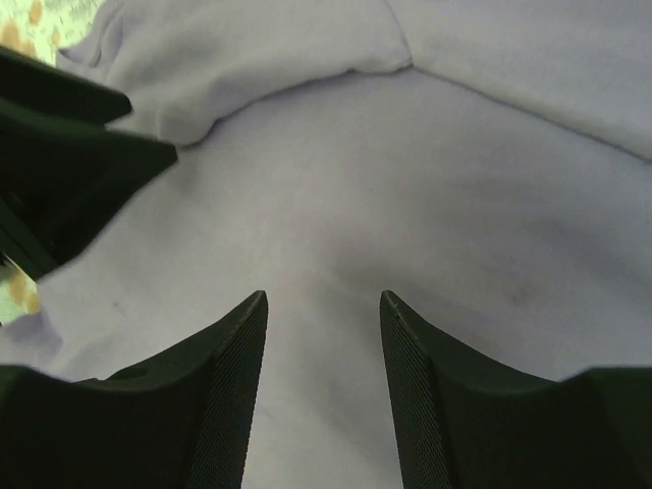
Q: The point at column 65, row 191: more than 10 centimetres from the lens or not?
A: Yes.
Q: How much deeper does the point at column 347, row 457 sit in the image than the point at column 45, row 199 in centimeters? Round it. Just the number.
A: 3
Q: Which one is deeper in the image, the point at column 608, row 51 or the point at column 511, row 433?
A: point at column 608, row 51
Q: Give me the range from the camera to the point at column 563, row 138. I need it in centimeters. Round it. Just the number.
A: 14
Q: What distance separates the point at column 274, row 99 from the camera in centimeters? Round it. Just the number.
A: 21
